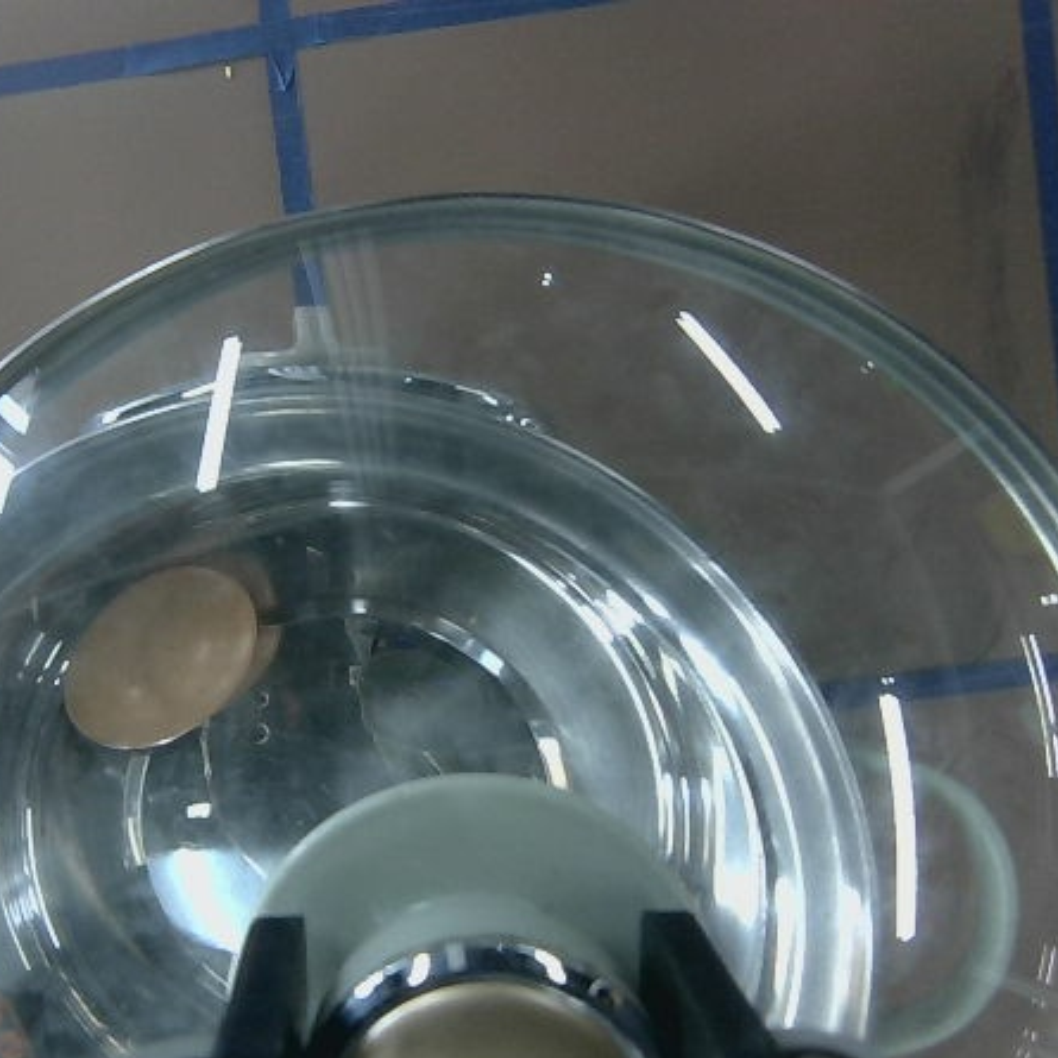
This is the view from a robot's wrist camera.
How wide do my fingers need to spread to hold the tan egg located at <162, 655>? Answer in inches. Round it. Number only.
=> 2
